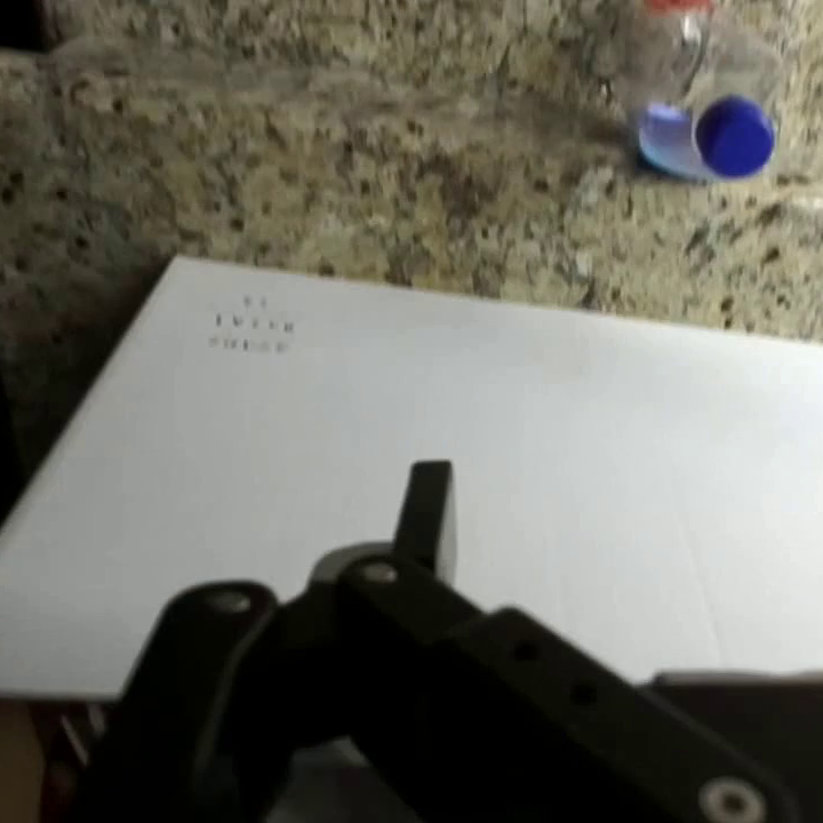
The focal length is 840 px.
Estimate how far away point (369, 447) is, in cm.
33.8
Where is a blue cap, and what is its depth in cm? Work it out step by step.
Location: (735, 129)
Opposite edges: (717, 100), (753, 173)
Size in the image = √((753 - 717)² + (173 - 100)²) = 81 px
True size ≈ 3.4 cm
Distance = focal length × true size / size in the image = 840 × 3.4 / 81 = 35.3 cm
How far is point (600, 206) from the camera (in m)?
0.427
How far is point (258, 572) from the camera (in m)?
0.279
